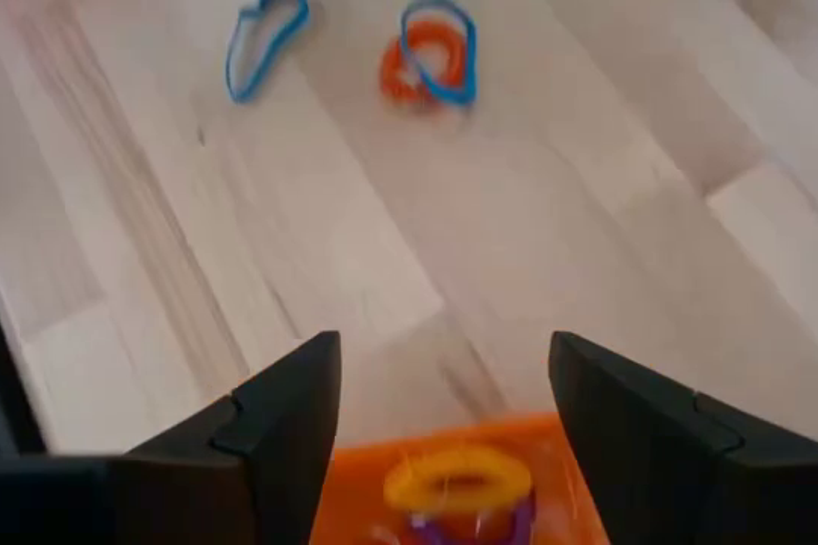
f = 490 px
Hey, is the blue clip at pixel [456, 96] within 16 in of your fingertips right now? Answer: yes
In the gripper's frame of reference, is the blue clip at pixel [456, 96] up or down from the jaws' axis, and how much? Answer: up: 2.0 in
